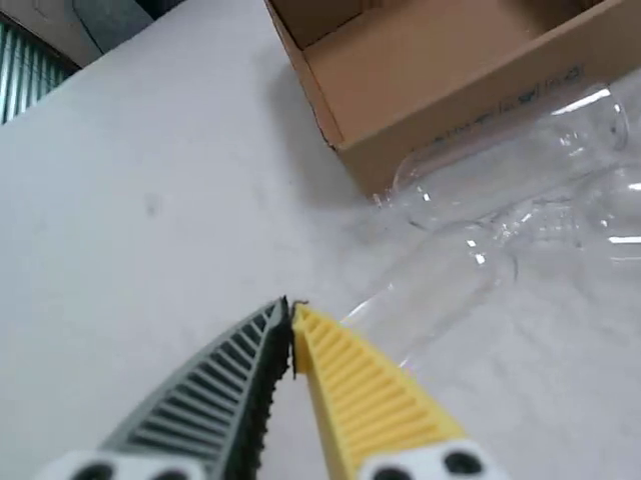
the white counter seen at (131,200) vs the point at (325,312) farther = The white counter seen at (131,200).
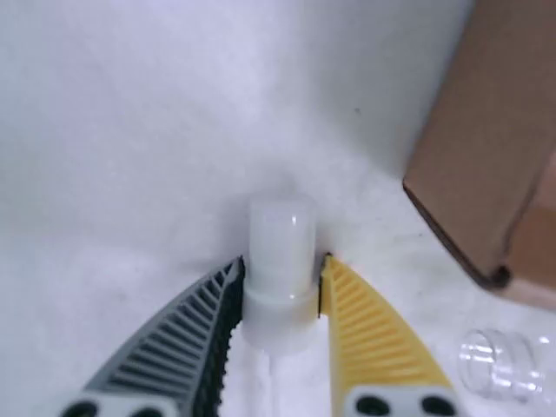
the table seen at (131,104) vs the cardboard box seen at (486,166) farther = The table.
